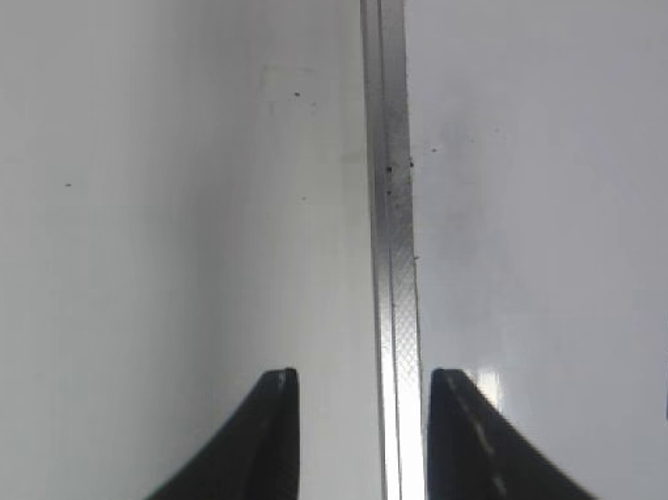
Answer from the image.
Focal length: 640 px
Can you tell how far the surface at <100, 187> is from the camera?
I'd say 11.4 in.
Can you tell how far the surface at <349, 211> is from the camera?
I'd say 11.0 in.
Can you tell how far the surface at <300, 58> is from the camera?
I'd say 11.1 in.
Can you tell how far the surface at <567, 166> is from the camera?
I'd say 10.7 in.
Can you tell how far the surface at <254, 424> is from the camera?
I'd say 3.7 in.
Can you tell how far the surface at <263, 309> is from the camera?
I'd say 11.2 in.
